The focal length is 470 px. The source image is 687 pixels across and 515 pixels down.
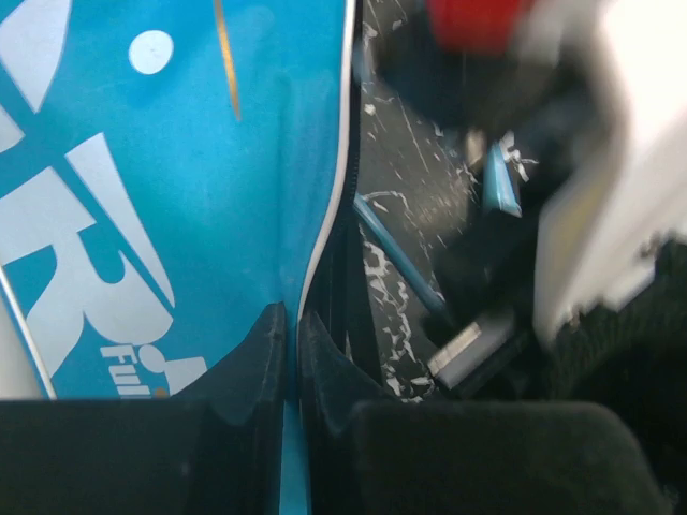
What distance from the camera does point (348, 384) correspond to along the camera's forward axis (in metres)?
0.086

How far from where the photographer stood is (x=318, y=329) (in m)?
0.119

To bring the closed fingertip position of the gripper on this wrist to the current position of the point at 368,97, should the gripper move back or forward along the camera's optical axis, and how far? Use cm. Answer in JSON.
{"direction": "forward", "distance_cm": 16.3}

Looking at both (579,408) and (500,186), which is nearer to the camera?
(579,408)

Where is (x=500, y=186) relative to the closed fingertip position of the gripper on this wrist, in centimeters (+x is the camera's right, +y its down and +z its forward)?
(12.5, -6.9, 18.8)

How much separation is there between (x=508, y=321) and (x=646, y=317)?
1.08 inches

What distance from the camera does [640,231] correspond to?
0.094m

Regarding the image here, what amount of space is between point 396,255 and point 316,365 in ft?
0.782

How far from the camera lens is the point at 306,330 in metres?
0.119

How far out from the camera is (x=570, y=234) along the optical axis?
0.306 feet

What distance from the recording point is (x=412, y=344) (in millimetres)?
340

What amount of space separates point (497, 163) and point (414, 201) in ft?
0.211

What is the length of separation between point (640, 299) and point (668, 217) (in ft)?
0.056

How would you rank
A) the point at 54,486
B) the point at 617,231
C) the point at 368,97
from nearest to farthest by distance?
the point at 54,486 → the point at 617,231 → the point at 368,97

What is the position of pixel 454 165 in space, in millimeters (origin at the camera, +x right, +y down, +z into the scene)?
(75, -63, 330)

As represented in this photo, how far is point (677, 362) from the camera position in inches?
3.82

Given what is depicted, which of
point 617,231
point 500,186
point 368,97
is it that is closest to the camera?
point 617,231

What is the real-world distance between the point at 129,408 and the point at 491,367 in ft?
0.256

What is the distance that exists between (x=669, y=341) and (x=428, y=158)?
0.242 metres

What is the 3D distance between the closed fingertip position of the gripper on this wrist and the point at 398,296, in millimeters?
193

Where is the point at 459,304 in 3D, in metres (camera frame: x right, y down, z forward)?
(0.026, 0.011, 0.109)

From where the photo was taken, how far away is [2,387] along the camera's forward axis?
259mm

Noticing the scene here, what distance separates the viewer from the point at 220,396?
0.077 m

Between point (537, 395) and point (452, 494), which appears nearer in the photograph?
point (452, 494)

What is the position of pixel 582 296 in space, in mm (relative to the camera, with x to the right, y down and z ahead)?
(46, 8, 95)
